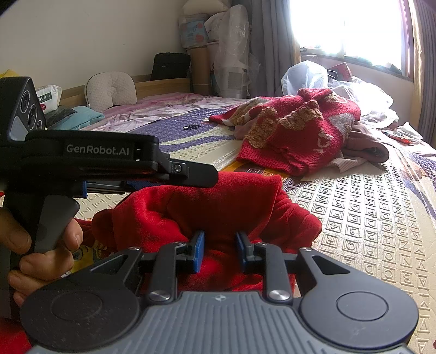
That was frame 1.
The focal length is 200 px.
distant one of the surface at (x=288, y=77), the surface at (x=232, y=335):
The surface at (x=288, y=77)
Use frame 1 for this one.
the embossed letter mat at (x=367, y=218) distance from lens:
21.2 cm
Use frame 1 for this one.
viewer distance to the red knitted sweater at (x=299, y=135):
37.0 cm
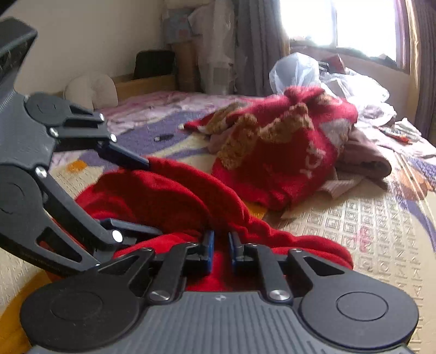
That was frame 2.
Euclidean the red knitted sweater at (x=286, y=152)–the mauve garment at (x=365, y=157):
15.5 cm
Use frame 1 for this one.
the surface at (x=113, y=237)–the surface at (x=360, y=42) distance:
252.7 cm
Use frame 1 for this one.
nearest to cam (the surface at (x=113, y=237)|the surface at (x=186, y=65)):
The surface at (x=113, y=237)
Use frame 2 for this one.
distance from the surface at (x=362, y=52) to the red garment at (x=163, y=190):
203.1 cm
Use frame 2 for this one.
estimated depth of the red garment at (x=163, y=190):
15.4 cm
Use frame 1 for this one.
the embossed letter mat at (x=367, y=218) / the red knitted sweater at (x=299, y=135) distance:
21.5 cm
